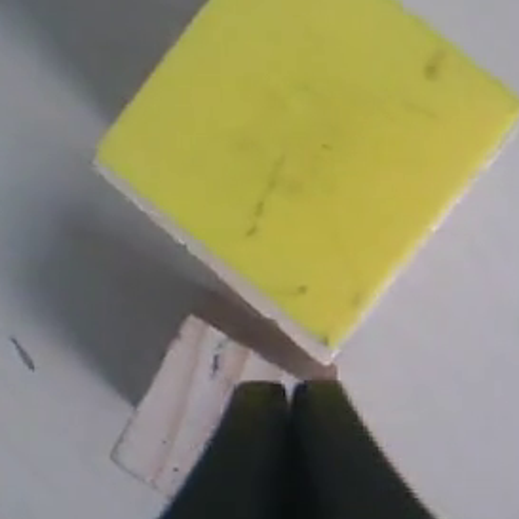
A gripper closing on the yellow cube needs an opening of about 0.060 metres.
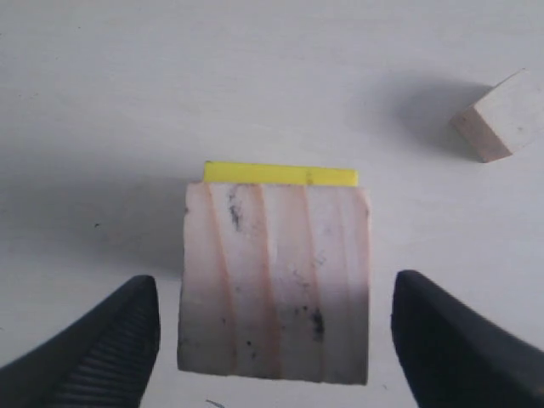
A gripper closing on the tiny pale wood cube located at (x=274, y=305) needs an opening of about 0.048 metres.
